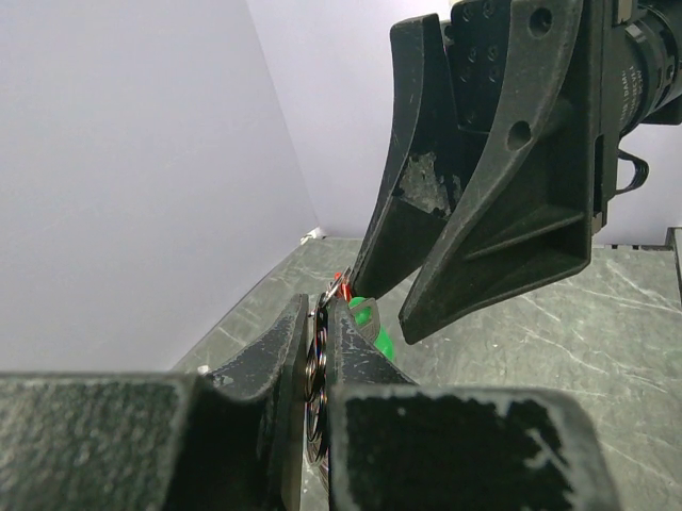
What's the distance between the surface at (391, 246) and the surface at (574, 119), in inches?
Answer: 3.4 inches.
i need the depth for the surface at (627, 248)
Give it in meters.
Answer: 0.683 meters.
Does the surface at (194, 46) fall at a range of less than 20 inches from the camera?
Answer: No.
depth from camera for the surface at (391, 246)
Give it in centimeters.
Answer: 18.9 centimeters.
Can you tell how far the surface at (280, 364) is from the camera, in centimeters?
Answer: 8.8 centimeters.
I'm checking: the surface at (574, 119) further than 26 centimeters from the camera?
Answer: No.
